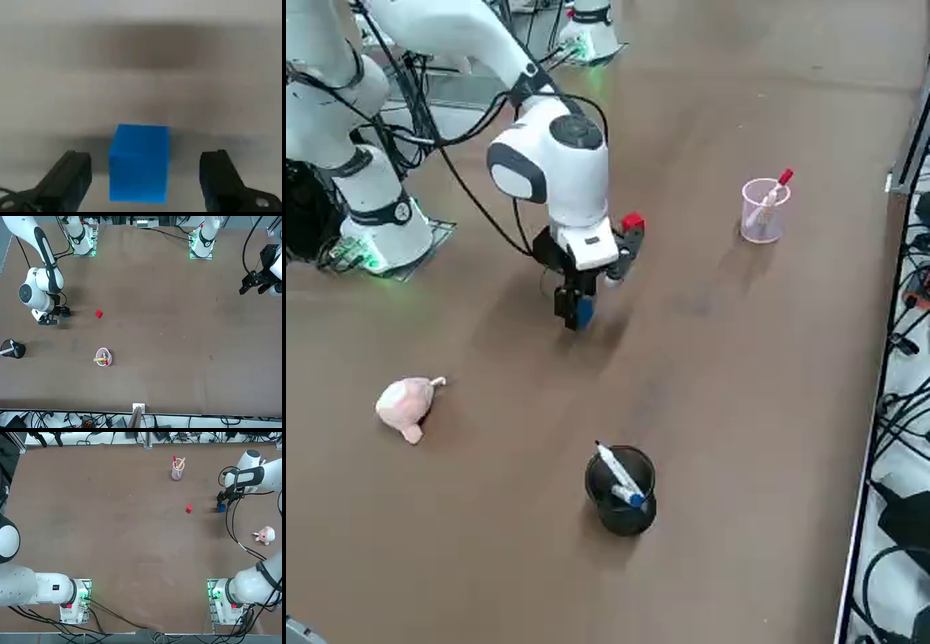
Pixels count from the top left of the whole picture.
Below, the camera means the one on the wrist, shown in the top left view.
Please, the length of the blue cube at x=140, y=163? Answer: about 4.7 centimeters
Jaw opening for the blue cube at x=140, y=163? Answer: about 3.3 centimeters
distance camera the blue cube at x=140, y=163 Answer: about 14.4 centimeters
